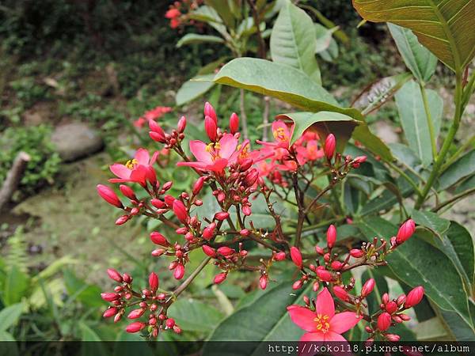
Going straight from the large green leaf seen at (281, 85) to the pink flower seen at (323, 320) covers ten centimetres.
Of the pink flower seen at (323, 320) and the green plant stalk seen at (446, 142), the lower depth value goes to the pink flower.
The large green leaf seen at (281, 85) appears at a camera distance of thirty centimetres.
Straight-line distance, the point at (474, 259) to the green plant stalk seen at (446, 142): six centimetres.
